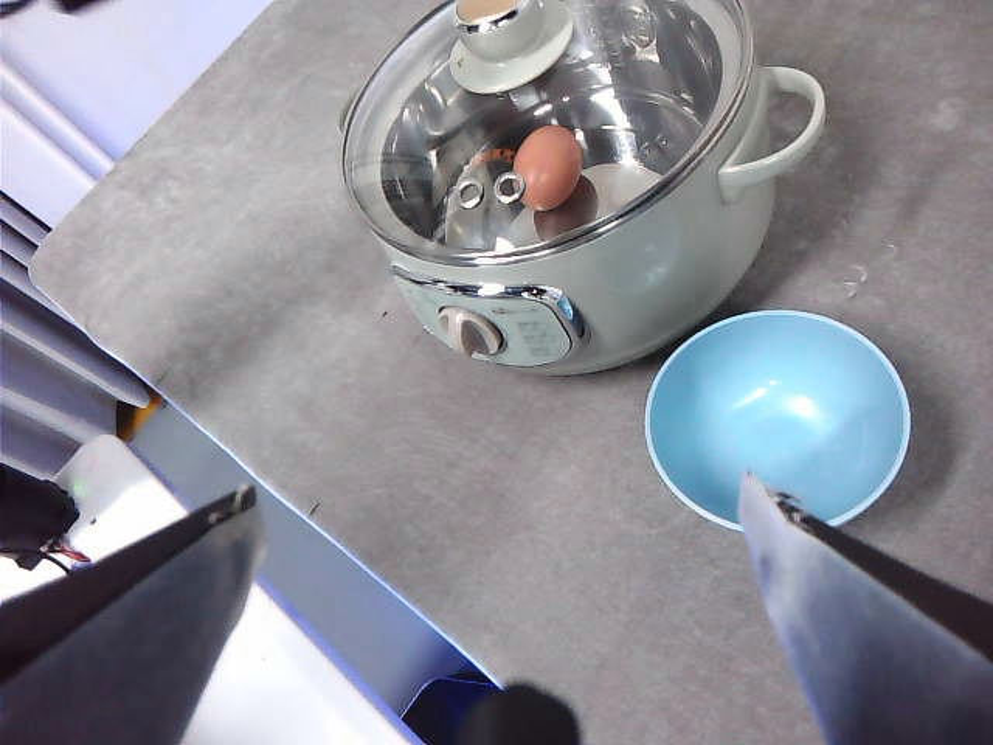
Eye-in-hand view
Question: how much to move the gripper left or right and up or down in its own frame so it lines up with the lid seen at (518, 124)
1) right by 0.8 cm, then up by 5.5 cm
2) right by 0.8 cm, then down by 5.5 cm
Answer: 1)

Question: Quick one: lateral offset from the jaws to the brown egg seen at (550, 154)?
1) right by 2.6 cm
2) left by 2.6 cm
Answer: 1)

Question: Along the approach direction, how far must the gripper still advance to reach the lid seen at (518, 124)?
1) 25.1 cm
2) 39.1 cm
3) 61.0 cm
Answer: 2)

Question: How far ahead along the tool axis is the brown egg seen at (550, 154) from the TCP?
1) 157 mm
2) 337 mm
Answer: 2)

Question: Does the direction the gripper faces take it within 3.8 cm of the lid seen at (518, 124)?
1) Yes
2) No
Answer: 2)

